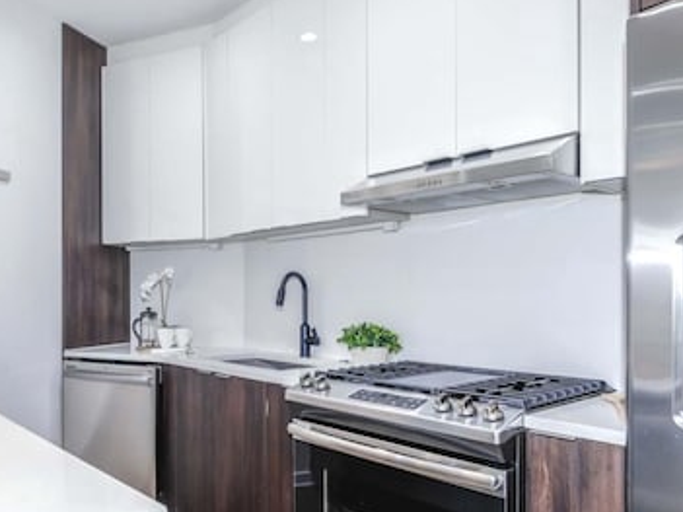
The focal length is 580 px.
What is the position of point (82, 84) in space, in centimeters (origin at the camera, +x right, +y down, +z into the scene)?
(-146, -97, 317)

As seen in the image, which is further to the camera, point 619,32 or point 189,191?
point 189,191

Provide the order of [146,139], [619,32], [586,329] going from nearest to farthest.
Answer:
[619,32] < [586,329] < [146,139]

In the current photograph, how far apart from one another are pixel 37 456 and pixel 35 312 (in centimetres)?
207

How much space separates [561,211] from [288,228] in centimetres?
106

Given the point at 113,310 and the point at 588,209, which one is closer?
the point at 588,209

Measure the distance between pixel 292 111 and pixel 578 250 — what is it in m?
1.21

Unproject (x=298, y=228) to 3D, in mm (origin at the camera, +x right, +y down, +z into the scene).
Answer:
(-202, -116, 2597)

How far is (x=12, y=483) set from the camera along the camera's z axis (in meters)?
0.84

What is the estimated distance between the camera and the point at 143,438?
2.65 metres

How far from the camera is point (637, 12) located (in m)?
1.49

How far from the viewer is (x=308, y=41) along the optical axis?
2.45 m

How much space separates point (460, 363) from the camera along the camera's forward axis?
2.31 meters

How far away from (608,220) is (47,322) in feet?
8.44

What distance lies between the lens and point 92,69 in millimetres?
3246

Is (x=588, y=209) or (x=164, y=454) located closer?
(x=588, y=209)

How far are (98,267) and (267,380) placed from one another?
1570mm

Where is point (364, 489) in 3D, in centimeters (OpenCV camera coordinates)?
(7, 72, 177)

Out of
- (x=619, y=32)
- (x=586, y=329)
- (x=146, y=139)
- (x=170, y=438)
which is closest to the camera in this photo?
(x=619, y=32)

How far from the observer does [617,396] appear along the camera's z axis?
6.07 ft

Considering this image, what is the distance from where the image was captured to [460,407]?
1558mm

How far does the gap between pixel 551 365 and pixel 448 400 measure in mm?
639

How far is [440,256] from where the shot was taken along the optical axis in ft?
7.84
